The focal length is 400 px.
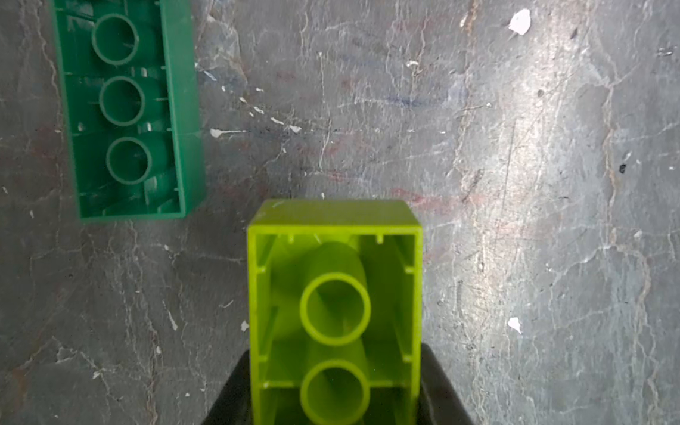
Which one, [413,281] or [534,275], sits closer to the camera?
[413,281]

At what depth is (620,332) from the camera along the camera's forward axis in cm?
15.0

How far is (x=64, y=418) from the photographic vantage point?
15.9cm

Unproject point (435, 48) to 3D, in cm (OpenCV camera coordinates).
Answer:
(3.1, -5.0, 12.4)

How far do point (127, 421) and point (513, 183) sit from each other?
0.527ft

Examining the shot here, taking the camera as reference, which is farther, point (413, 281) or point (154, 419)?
point (154, 419)

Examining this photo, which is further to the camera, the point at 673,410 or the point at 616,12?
the point at 673,410

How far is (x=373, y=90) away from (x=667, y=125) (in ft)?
0.321

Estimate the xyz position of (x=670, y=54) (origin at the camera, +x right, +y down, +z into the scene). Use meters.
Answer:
(0.107, -0.048, 0.125)

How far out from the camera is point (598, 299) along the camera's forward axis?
147mm

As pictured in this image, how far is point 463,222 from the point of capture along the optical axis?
14.0 cm

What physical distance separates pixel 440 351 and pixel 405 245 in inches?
3.59

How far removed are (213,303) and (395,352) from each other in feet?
0.288

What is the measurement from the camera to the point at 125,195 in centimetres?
11.9

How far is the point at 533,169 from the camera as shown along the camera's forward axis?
0.442 feet

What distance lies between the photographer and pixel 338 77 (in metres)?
0.127

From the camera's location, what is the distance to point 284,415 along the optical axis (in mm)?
79

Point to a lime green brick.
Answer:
[335, 264]
